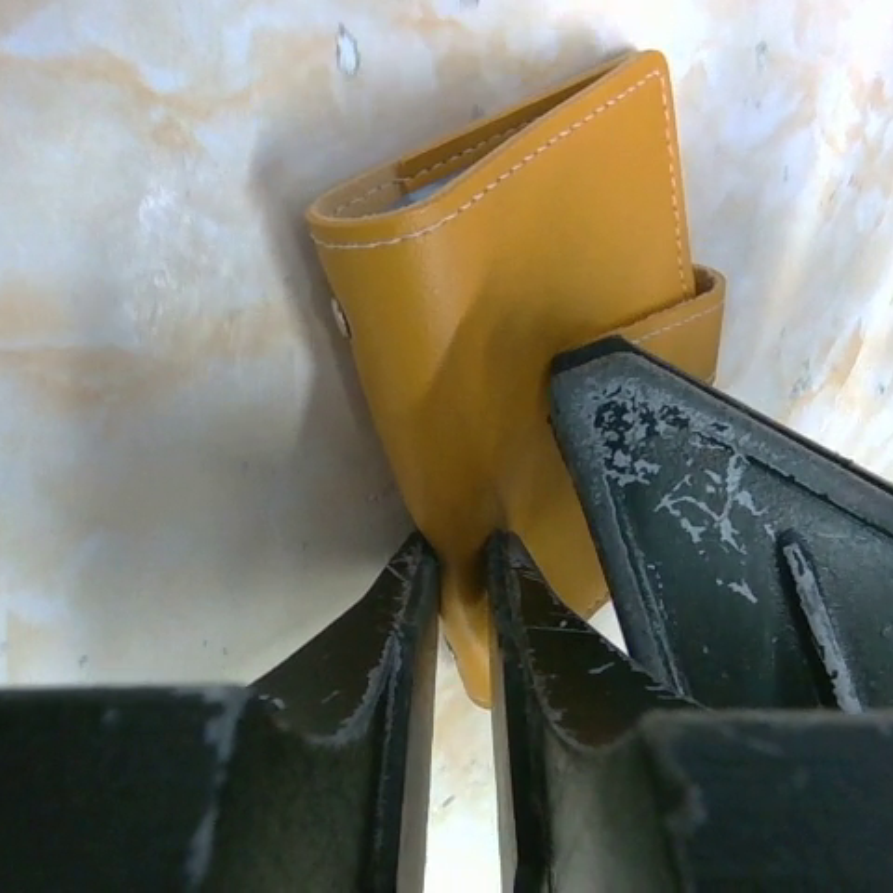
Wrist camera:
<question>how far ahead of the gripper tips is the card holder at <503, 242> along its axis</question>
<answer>~22 millimeters</answer>
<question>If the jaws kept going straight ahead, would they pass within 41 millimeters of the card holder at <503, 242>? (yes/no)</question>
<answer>no</answer>
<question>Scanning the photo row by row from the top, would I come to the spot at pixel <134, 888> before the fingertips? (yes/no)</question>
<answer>no</answer>
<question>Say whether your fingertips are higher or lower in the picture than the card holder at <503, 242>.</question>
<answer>lower</answer>
